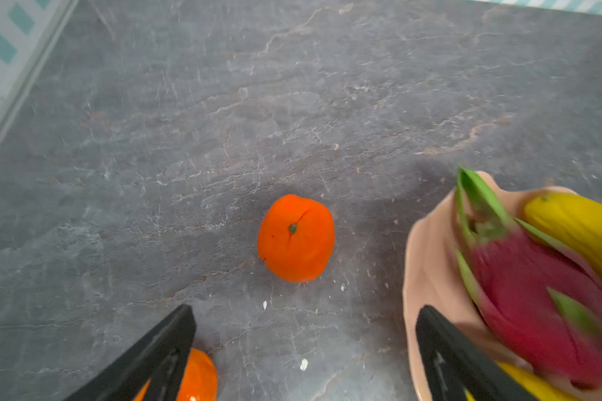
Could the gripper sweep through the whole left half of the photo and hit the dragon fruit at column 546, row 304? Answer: no
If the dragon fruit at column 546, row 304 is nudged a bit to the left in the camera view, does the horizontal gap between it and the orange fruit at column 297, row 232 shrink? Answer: yes
